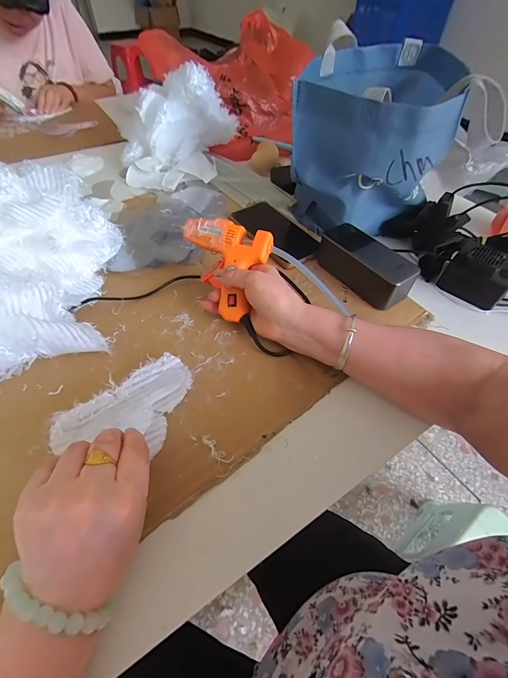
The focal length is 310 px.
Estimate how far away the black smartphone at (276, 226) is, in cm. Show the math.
Opposite edges: (242, 209), (311, 257)
Actual size across the line of sight ≈ 13.7 cm
Apparent size = √((311 - 242)² + (257 - 209)²) = 84 px
Distance from the camera = focal length · actual size / apparent size = 310 · 13.7 / 84 = 50.6 cm
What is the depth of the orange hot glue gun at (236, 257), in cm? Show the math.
Opposite edges: (229, 220), (229, 322)
Actual size across the line of sight ≈ 12.5 cm
Apparent size = 322 - 220 = 102 px
Distance from the camera = focal length · actual size / apparent size = 310 · 12.5 / 102 = 38.0 cm
